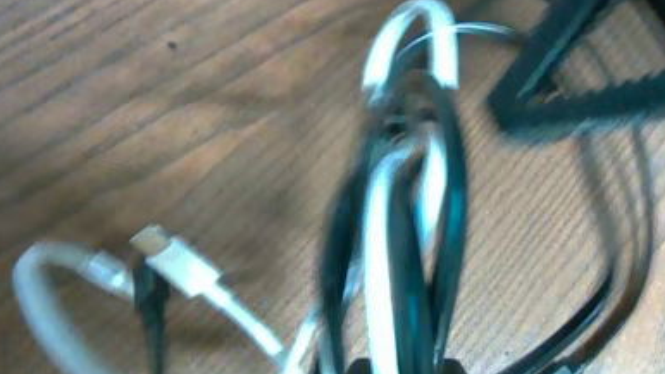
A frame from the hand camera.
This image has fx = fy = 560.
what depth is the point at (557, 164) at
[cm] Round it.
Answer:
That's 26cm.
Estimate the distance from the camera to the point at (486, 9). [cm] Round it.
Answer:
About 28cm.
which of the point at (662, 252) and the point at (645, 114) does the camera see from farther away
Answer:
The point at (662, 252), by depth.
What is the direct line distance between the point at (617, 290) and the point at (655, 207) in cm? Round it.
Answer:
About 5cm, straight-line.
